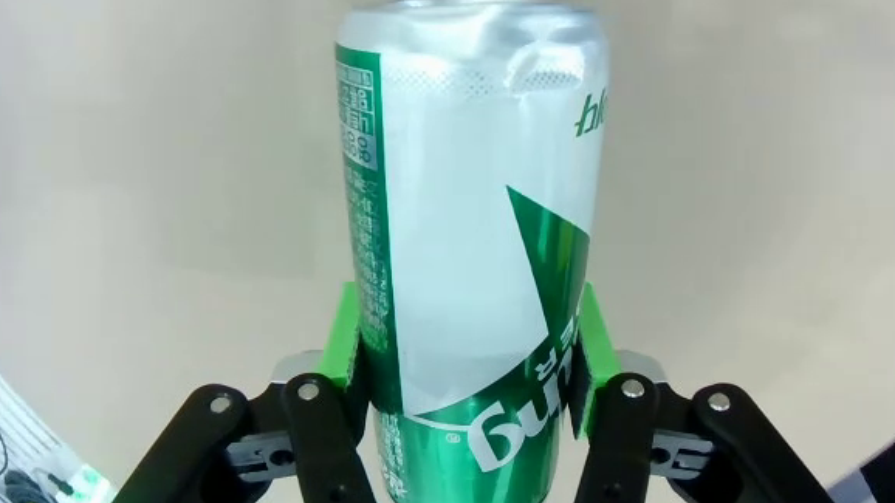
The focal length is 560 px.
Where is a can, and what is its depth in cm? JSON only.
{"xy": [474, 96], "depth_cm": 9.0}
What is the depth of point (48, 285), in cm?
22.9
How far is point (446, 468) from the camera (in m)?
0.115
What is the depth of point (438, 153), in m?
0.094
